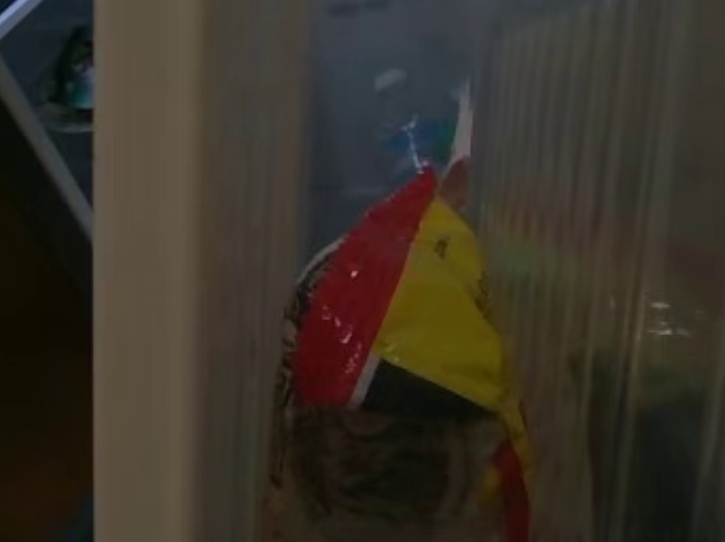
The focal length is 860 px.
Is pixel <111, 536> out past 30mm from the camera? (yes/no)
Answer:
Yes
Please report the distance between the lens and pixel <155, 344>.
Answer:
64mm
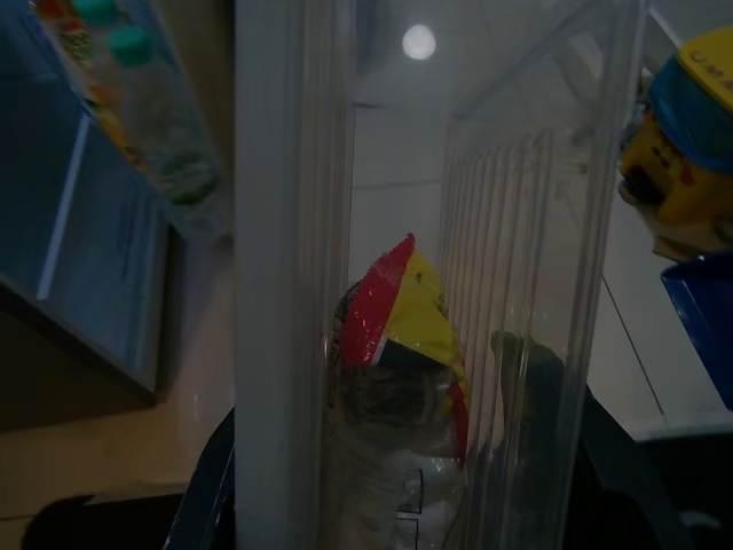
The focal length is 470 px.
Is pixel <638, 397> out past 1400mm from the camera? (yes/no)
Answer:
No
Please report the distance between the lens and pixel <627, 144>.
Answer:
983mm
